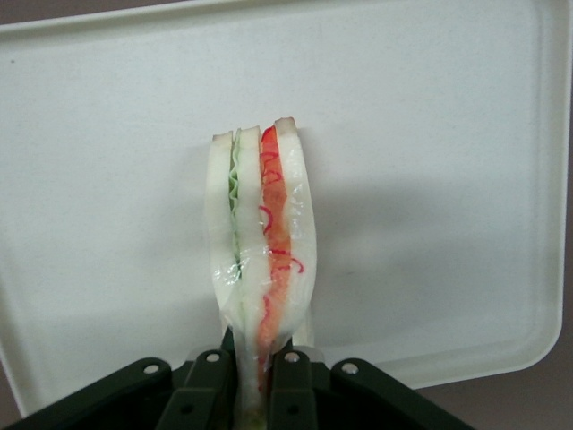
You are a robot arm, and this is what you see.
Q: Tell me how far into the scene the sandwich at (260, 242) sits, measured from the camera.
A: 14.7cm, roughly.
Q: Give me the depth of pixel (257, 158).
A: Depth: 17.4cm.
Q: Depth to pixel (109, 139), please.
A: Estimated at 20.9cm.
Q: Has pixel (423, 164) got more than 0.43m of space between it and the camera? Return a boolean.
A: false
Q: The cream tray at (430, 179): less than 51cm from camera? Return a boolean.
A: true
